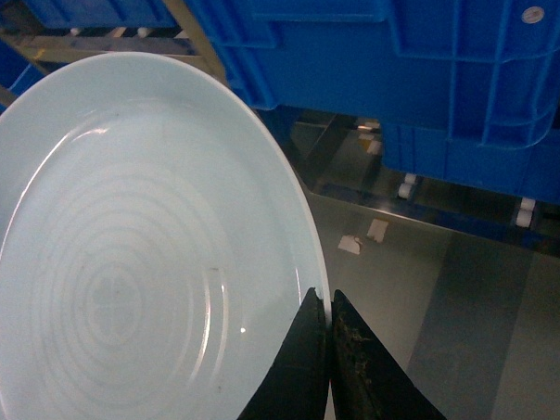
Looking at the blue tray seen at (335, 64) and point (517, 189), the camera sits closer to the blue tray seen at (335, 64).
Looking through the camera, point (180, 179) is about 13.4 cm away.
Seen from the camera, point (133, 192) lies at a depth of 14.1 cm.
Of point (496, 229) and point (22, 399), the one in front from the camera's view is point (22, 399).
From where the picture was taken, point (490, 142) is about 29.5 cm away.
